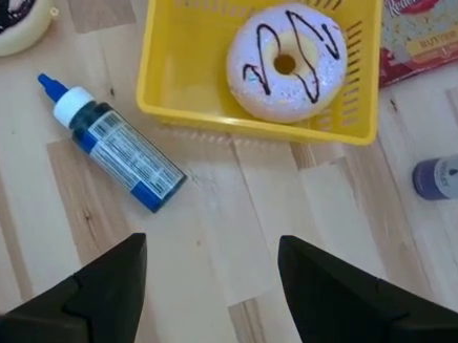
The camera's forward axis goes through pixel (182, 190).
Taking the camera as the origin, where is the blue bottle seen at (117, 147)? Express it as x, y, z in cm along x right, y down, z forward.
(-4.1, -2.7, 21.6)
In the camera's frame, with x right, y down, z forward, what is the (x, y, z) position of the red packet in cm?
(21.6, -13.5, 28.5)
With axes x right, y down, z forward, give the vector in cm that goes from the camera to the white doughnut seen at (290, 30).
(7.5, -11.0, 23.5)
